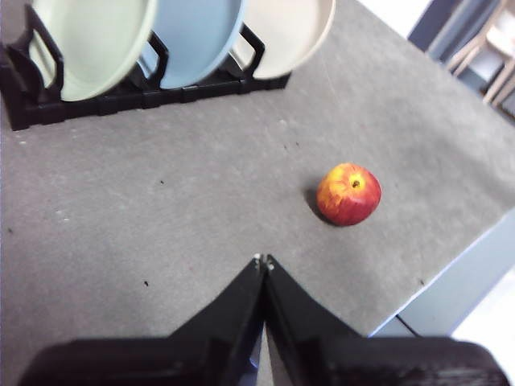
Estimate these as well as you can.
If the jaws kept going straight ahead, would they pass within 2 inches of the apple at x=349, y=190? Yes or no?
no
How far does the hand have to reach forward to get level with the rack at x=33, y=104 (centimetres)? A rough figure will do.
29
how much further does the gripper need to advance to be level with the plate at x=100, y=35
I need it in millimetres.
332
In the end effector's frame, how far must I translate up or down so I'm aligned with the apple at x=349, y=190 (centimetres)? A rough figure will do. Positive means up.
-7
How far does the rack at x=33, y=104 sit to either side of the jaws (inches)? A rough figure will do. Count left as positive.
+10
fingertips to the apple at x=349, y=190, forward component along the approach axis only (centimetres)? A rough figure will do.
28
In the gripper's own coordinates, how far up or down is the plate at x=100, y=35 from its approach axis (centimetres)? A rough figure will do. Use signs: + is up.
+9
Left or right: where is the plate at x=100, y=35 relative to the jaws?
left
